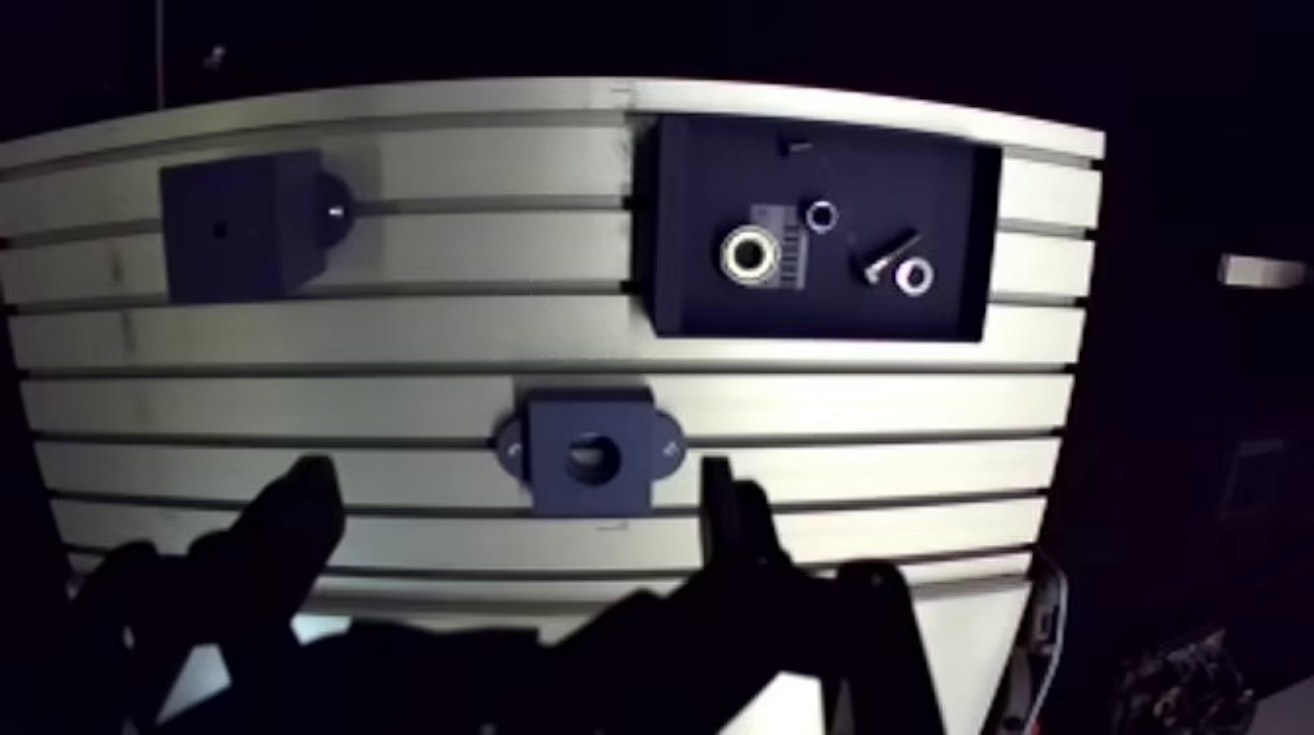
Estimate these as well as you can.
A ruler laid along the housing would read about 12.1 centimeters.
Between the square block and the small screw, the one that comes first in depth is the square block.
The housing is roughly 8.1 centimeters across.
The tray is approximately 13.0 centimeters in width.
